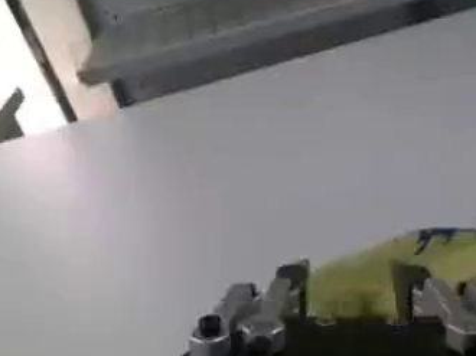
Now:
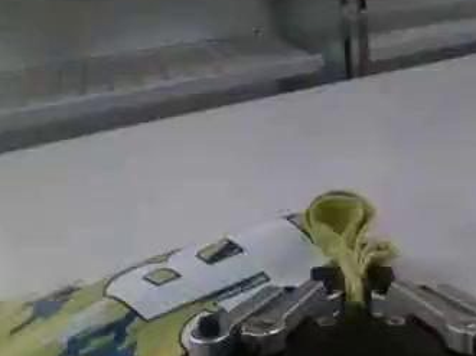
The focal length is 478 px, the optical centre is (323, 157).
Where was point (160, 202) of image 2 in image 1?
[420, 111]
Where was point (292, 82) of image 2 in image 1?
[425, 1]
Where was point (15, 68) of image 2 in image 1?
[169, 3]
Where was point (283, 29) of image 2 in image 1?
out of view
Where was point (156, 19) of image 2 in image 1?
out of view
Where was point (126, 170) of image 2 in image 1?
[365, 86]
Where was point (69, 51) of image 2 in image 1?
out of view
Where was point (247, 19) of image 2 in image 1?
out of view
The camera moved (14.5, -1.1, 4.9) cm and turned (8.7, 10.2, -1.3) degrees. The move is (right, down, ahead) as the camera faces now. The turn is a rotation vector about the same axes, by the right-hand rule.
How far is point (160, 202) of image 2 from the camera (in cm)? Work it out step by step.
In image 1: (420, 111)
Lens distortion: small
Corrected for the turn = (420, 111) rotated by (-8.7, -10.2, 1.3) degrees = (333, 185)
Parallax in x = 333 - 160 = 173 px
Pixels from centre = 333 - 323 = 10 px
Depth = (focal length * move right - pixels from centre * move ahead) / parallax = (478 * 14.5 - 10 * 4.9) / 173 = (6931 - 49) / 173 = 6882 / 173 = 39.8 cm
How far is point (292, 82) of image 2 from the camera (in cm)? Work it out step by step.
In image 1: (425, 1)
Lens distortion: small
Corrected for the turn = (425, 1) rotated by (-8.7, -10.2, 1.3) degrees = (339, 82)
Parallax in x = 339 - 292 = 47 px
Pixels from centre = 339 - 323 = 16 px
Depth = (focal length * move right - pixels from centre * move ahead) / parallax = (478 * 14.5 - 16 * 4.9) / 47 = (6931 - 78.4) / 47 = 6852.6 / 47 = 145.8 cm
